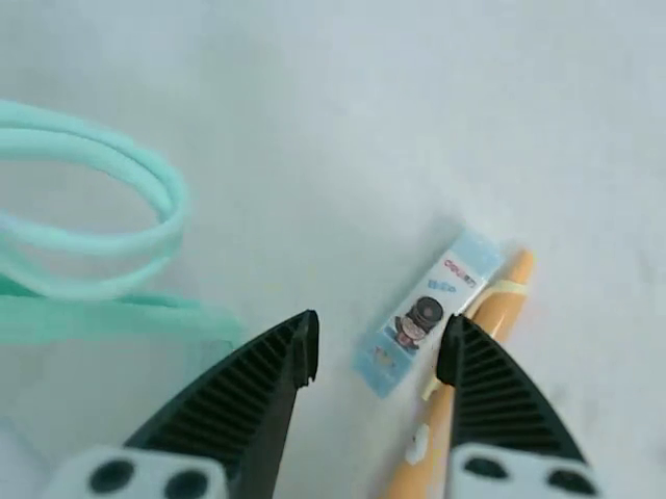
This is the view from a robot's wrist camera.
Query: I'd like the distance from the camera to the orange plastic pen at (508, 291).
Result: Approximately 17.1cm
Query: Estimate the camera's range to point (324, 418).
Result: Approximately 19.0cm
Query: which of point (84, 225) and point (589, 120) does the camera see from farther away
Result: Point (84, 225)
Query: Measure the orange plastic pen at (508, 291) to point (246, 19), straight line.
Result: Approximately 15.7cm
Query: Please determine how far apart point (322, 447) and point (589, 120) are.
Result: Approximately 15.8cm
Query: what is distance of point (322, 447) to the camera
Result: Approximately 18.9cm
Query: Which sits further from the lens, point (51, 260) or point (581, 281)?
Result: Point (51, 260)
